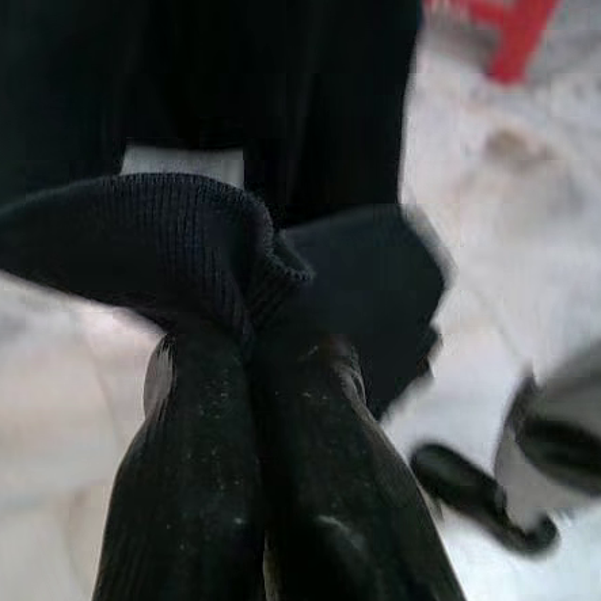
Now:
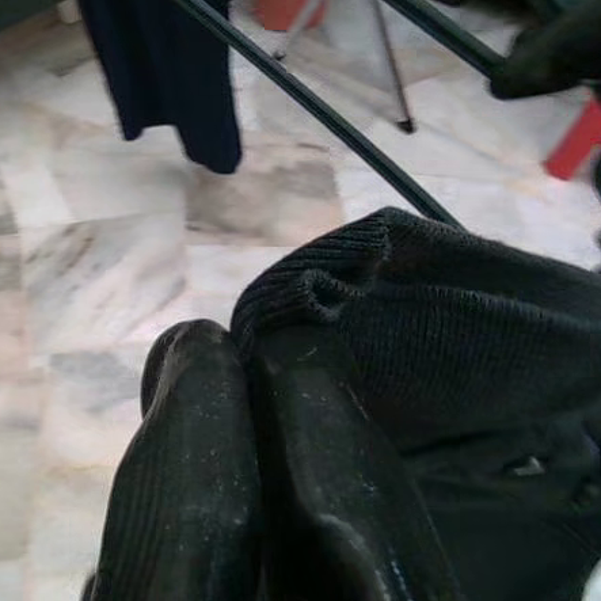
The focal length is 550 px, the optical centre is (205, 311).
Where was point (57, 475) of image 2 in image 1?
out of view
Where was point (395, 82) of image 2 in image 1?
out of view
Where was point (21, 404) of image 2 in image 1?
out of view
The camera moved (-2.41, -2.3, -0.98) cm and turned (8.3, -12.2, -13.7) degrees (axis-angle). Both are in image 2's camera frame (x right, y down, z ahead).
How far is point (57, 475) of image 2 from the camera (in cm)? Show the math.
Match in image 1: out of view, so can't triangulate
Depth ≈ 84.5 cm
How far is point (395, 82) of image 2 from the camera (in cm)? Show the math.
Match in image 1: out of view, so can't triangulate
Depth ≈ 114.4 cm
